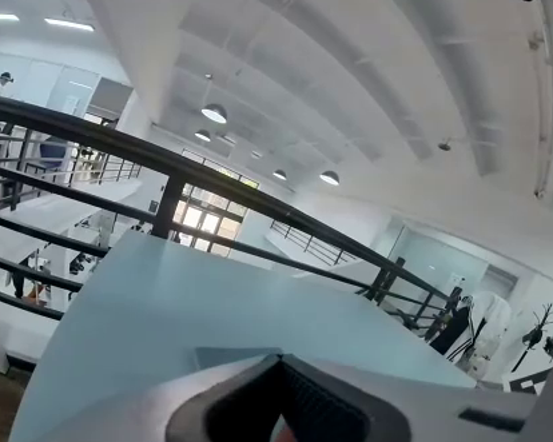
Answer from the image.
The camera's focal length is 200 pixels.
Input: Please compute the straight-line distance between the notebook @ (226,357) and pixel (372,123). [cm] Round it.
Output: Approximately 488 cm
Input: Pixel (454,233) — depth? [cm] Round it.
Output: Approximately 332 cm
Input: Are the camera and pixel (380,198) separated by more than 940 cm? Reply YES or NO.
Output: NO
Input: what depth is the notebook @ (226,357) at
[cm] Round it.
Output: Approximately 23 cm
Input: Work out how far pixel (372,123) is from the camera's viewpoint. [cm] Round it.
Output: Approximately 399 cm
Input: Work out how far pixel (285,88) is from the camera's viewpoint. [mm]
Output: Approximately 3968 mm
